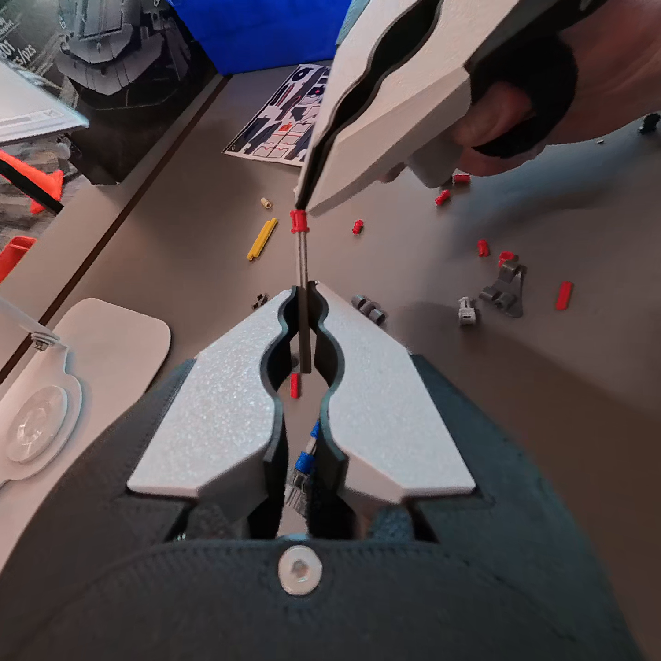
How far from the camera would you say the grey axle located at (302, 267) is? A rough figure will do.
Its depth is about 13 centimeters.
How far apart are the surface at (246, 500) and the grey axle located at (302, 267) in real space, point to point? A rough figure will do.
That's roughly 9 centimeters.
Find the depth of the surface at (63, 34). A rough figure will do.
36 centimeters from the camera.
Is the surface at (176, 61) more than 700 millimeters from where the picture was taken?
no
